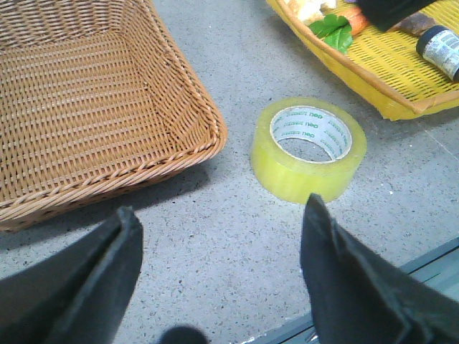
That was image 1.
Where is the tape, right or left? Right.
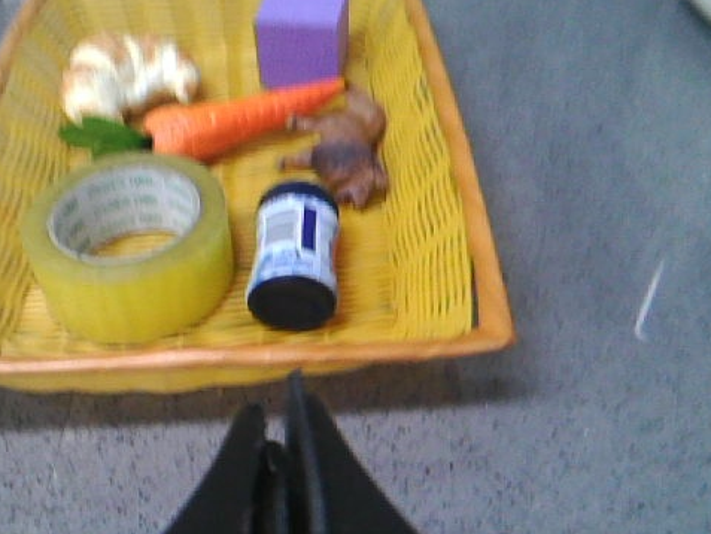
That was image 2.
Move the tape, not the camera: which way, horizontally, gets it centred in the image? Right.
